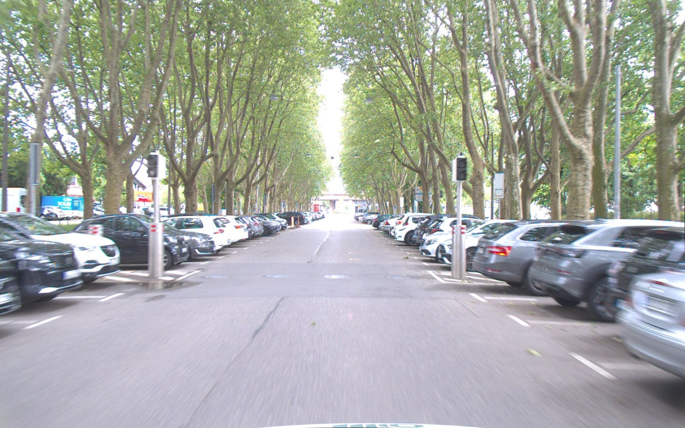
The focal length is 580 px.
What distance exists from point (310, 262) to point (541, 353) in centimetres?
1243

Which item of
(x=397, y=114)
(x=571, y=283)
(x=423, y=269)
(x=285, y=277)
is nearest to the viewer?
(x=571, y=283)

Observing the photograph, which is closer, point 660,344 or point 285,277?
point 660,344

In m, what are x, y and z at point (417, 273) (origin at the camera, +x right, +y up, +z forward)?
(1.83, -1.58, 15.13)

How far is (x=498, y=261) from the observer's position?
11.6m

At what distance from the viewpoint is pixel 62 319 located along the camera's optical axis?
858cm

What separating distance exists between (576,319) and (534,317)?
0.67 metres

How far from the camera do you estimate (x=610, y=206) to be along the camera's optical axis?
34377 mm

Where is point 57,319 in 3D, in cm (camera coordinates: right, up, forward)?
(-436, -156, 865)

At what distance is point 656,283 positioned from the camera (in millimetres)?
5120

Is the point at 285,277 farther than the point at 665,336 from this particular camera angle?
Yes

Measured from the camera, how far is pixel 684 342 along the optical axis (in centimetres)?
453

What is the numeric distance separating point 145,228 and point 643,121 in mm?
34689

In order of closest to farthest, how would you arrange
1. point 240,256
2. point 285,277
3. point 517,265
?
point 517,265
point 285,277
point 240,256

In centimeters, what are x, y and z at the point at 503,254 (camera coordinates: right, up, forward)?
(315, -84, 1165)

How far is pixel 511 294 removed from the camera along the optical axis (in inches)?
449

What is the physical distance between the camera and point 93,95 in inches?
1879

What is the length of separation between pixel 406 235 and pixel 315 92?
38.7m

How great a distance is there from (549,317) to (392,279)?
5.36 metres

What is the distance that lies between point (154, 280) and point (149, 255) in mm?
2757

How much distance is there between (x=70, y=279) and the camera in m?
9.74

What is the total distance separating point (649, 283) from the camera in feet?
17.1

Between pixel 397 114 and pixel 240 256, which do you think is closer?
pixel 240 256
